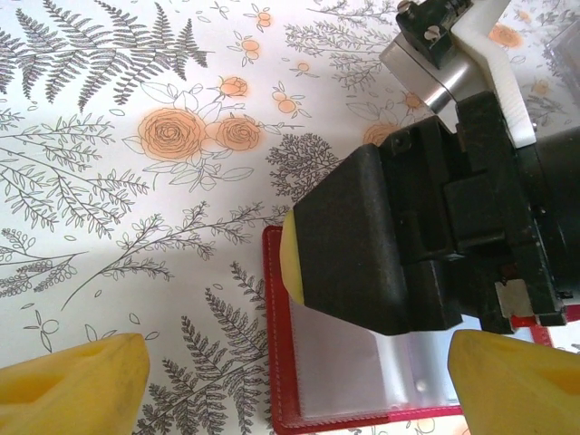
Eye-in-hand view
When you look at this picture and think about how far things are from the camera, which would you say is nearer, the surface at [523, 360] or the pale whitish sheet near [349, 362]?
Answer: the surface at [523, 360]
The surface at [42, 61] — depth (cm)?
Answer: 22.2 cm
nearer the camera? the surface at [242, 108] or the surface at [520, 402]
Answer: the surface at [520, 402]
